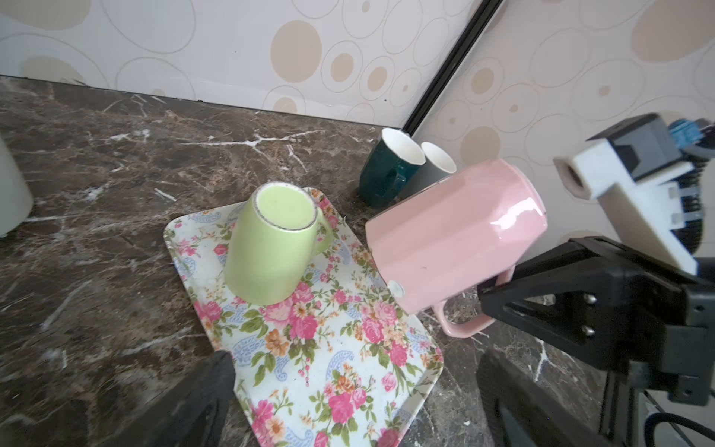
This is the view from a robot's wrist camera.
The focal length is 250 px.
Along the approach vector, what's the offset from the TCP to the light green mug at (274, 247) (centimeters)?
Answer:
For the fingertips to be even with the light green mug at (274, 247), the arm must advance 11.5 centimeters.
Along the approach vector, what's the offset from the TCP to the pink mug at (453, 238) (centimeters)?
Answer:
For the fingertips to be even with the pink mug at (453, 238), the arm must advance 8.4 centimeters.
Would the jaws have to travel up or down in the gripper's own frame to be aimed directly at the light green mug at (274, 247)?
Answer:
For pointing at the light green mug at (274, 247), the required vertical shift in gripper coordinates is down.
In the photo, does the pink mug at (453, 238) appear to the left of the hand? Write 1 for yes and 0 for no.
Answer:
0
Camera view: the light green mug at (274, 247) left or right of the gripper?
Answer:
Relative to my fingers, the light green mug at (274, 247) is on my left.
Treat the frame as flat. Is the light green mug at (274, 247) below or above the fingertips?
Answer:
In the frame, the light green mug at (274, 247) is above the fingertips.
